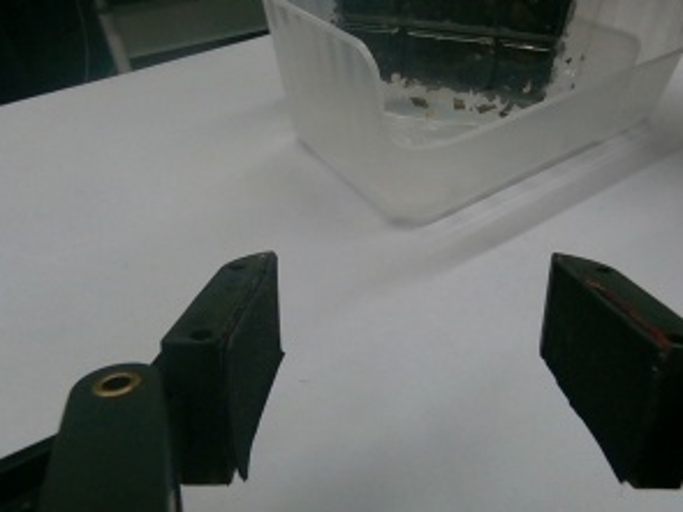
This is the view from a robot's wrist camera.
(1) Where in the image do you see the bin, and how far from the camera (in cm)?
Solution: 429,158, 22.5 centimetres
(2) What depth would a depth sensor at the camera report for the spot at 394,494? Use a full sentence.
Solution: The spot at 394,494 has a depth from the camera of 16.0 centimetres.
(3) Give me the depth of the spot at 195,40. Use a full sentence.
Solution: The spot at 195,40 has a depth from the camera of 160.4 centimetres.
